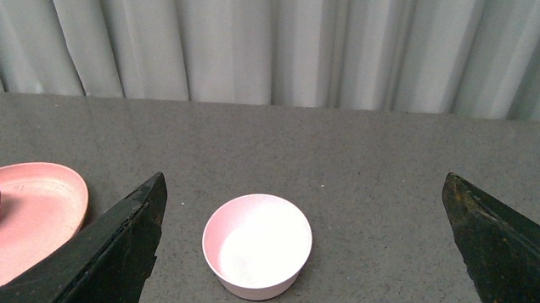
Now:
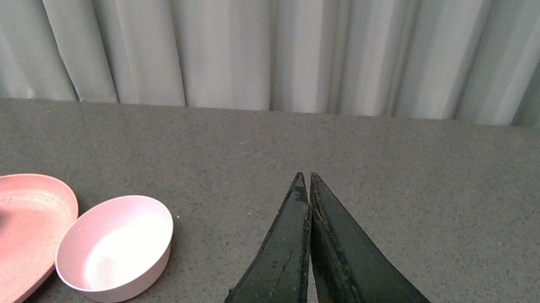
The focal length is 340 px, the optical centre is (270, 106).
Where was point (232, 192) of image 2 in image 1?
[234, 180]
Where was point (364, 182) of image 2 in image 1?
[362, 172]
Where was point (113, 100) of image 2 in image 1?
[119, 95]
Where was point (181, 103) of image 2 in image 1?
[184, 98]
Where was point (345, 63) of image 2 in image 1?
[344, 58]
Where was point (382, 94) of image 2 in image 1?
[380, 89]
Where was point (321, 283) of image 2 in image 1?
on the gripper
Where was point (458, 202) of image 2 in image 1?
hidden
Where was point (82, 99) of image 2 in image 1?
[89, 94]
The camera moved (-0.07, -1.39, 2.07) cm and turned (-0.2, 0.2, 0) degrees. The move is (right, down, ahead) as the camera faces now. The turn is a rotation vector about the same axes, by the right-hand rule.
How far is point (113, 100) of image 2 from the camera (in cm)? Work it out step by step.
In image 1: (119, 95)
Lens distortion: small
With the camera's turn undone = (119, 95) rotated by (0.2, -0.2, 0) degrees = (118, 94)
Disparity in y = 94 - 100 = -6 px, too small to triangulate
Depth ≈ 71.4 cm
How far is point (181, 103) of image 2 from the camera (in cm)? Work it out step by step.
In image 1: (184, 98)
Lens distortion: small
With the camera's turn undone = (184, 98) rotated by (0.2, -0.2, 0) degrees = (183, 97)
Disparity in y = 97 - 103 = -6 px, too small to triangulate
Depth ≈ 71.0 cm
